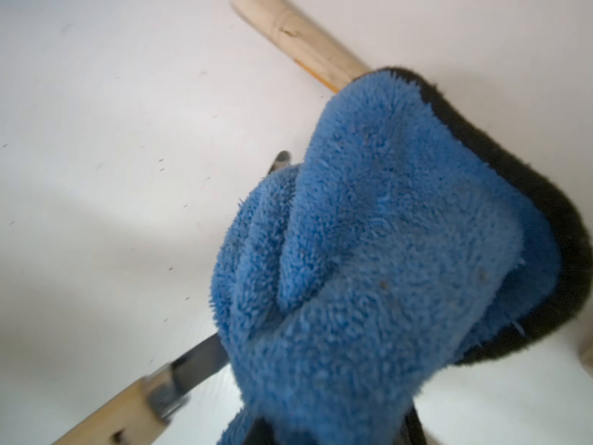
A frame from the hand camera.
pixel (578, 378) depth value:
14.9 cm.
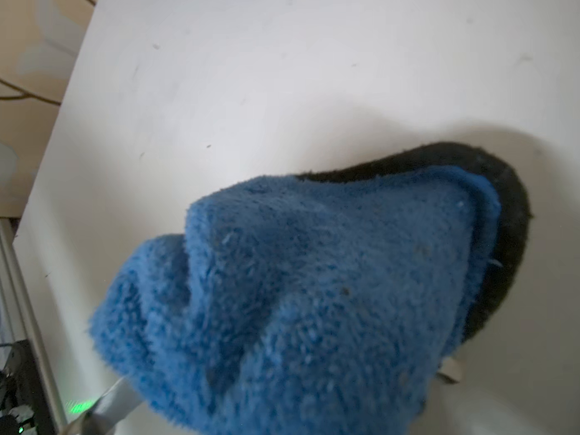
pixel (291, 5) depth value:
16.8 cm.
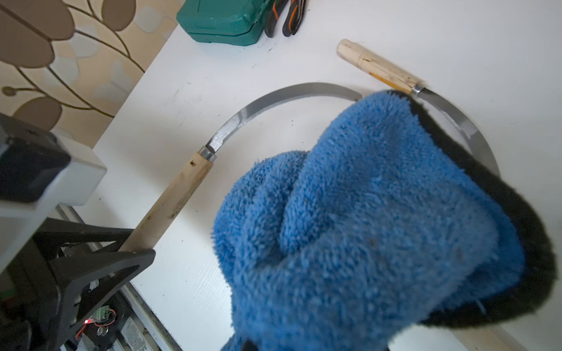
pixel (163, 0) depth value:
57.2 cm.
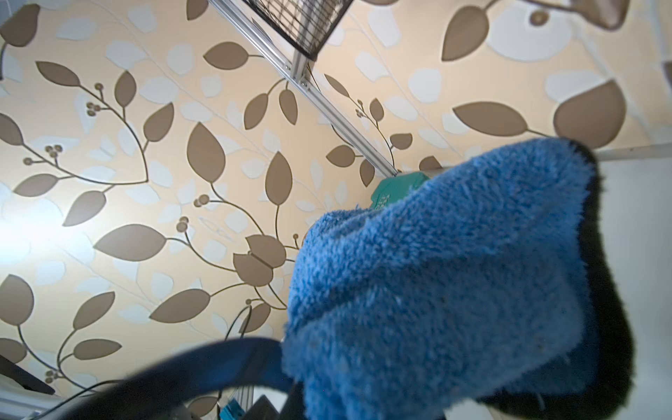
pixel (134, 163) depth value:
63.2 cm.
